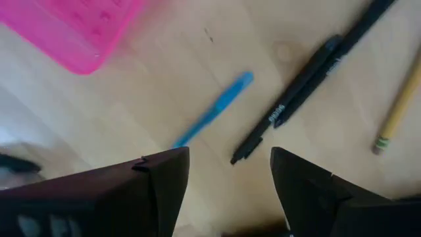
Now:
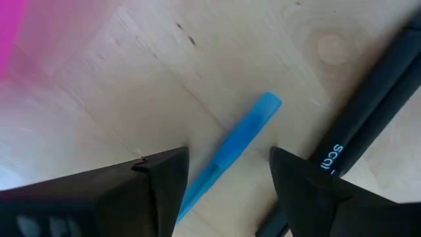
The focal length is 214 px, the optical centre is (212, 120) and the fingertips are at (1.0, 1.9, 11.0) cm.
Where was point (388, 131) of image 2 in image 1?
[311, 101]
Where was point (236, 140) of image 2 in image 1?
[228, 94]
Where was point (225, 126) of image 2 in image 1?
[223, 86]
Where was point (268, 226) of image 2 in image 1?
[241, 151]
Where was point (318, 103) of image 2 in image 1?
[275, 81]
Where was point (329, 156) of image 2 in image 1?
[276, 110]
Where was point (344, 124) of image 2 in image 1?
[287, 94]
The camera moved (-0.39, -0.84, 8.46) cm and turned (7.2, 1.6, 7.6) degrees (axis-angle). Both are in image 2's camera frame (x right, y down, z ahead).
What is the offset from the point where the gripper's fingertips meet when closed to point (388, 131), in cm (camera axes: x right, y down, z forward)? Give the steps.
In image 1: (311, 101)
Lens distortion: small
With the camera's turn undone = (311, 101) rotated by (-7.2, -1.6, -7.6) degrees = (302, 116)
Shift in x = 302 - 388 = -86 px
Pixels from centre = 302 - 212 = 90 px
Depth = (focal length * move right - pixels from centre * move ahead) / shift = (214 * (-0.39) - 90 * 8.46) / (-86) = (-83.46 - 761.4) / (-86) = -844.86 / (-86) = 9.8 cm
Right of the camera = (x - centre x) * depth / focal length = (388 - 212) * 9.8 / 214 = 8.1 cm
Down from the camera = (y - centre y) * depth / focal length = (131 - 120) * 9.8 / 214 = 0.5 cm
From the fingertips = (right, down, depth) - fingertips = (8.1, 0.5, 9.8) - (1.0, 1.9, 11.0) = (7.1, -1.4, -1.2) cm
Between the fingers? no
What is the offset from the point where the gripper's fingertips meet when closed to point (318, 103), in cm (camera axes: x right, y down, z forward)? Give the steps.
In image 1: (275, 81)
Lens distortion: small
With the camera's turn undone = (275, 81) rotated by (-7.2, -1.6, -7.6) degrees = (264, 101)
Shift in x = 264 - 318 = -54 px
Pixels from centre = 264 - 212 = 52 px
Depth = (focal length * move right - pixels from centre * move ahead) / shift = (214 * (-0.39) - 52 * 8.46) / (-54) = (-83.46 - 439.92) / (-54) = -523.38 / (-54) = 9.7 cm
Right of the camera = (x - centre x) * depth / focal length = (318 - 212) * 9.7 / 214 = 4.8 cm
Down from the camera = (y - centre y) * depth / focal length = (103 - 120) * 9.7 / 214 = -0.8 cm
From the fingertips = (right, down, depth) - fingertips = (4.8, -0.8, 9.7) - (1.0, 1.9, 11.0) = (3.8, -2.7, -1.3) cm
Between the fingers? no
